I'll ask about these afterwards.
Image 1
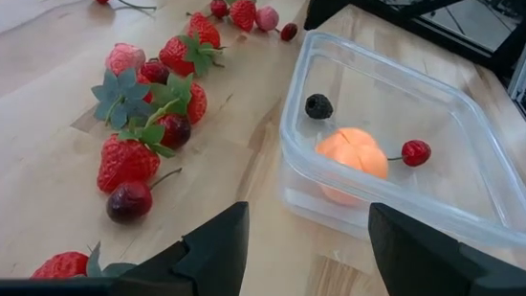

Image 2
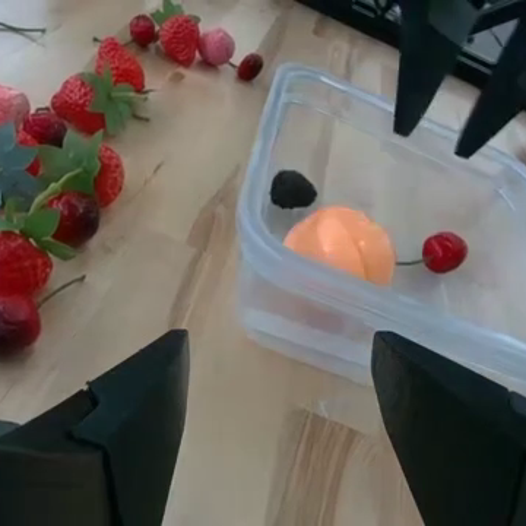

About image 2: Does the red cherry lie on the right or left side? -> right
